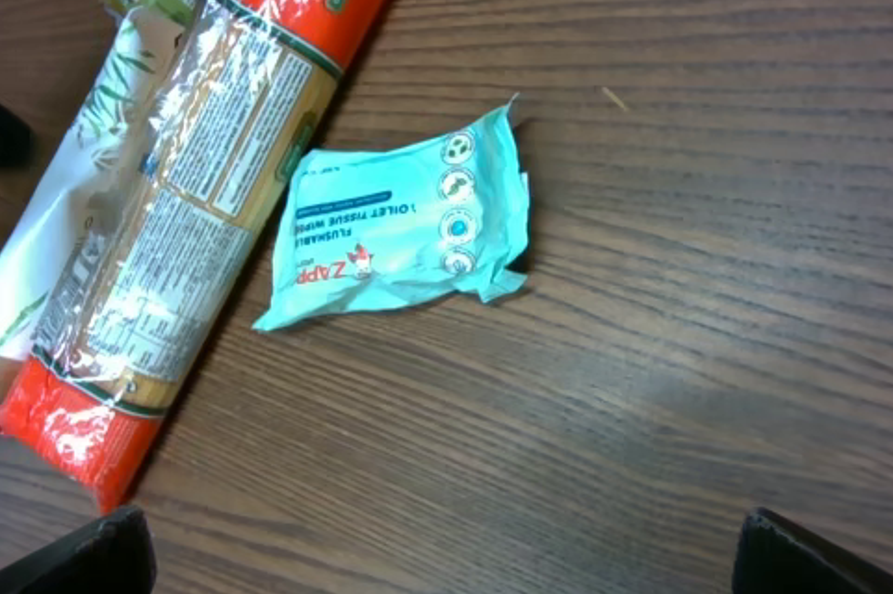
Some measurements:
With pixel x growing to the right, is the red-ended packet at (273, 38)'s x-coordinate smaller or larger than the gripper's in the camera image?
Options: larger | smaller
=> smaller
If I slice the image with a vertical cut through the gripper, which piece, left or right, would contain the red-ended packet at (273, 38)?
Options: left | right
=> left
